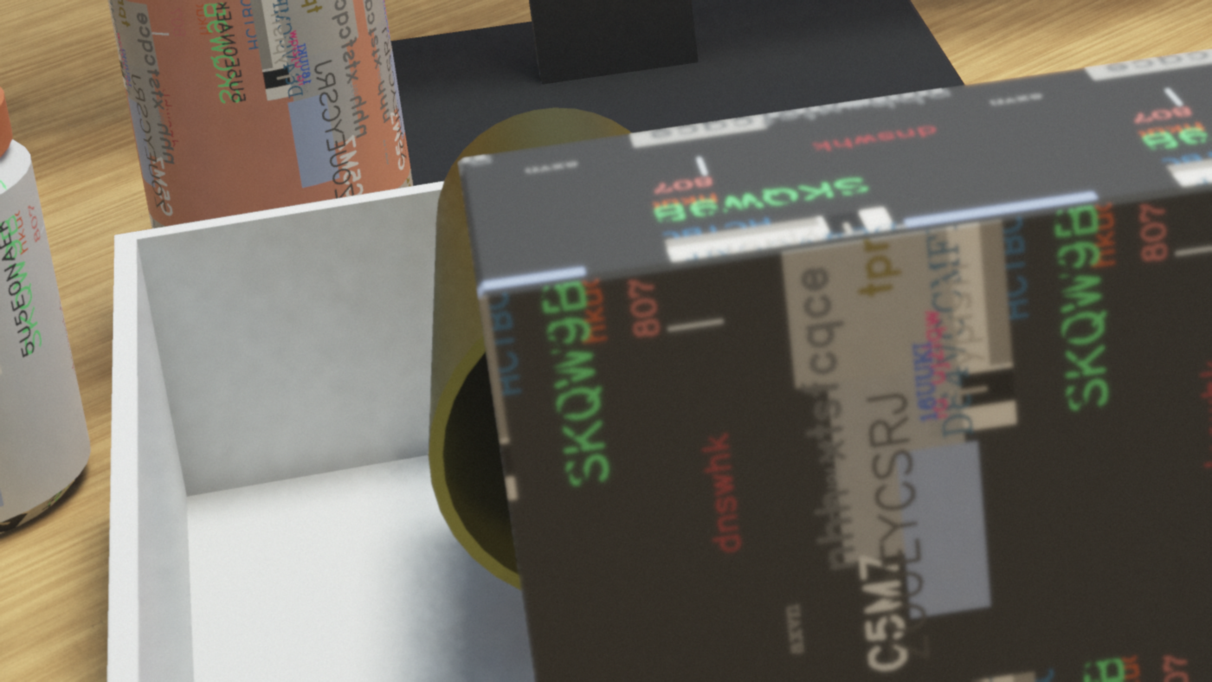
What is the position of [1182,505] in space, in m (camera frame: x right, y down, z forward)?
(0.075, 0.022, 0.386)

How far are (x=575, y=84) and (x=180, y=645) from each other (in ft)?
1.35

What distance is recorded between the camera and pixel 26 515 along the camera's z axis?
76.4cm

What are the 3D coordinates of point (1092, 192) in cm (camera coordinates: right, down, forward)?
(6.1, -1.9, 37.2)

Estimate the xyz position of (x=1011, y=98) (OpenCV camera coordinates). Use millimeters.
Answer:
(56, -34, 408)

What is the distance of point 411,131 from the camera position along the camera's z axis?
3.257 feet

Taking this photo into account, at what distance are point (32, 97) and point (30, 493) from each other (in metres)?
0.39

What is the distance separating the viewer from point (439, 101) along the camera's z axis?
1019mm

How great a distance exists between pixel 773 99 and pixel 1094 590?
23.62 inches

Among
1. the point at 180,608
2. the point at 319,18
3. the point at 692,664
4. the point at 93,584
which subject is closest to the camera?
the point at 692,664

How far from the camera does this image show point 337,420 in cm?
76.3

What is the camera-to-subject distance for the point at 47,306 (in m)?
0.76

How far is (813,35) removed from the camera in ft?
3.41

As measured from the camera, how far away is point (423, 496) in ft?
2.45

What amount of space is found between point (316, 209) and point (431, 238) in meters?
0.03

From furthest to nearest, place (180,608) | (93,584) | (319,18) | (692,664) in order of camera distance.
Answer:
(319,18)
(93,584)
(180,608)
(692,664)

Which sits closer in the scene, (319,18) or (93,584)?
(93,584)

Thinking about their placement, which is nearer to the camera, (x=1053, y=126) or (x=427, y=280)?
(x=1053, y=126)

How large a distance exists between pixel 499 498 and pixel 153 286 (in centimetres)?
14.0

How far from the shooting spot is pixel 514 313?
14.45 inches

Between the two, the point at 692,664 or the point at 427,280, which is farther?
the point at 427,280

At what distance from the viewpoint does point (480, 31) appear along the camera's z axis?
1090 millimetres

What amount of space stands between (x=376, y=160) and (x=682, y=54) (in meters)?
0.22
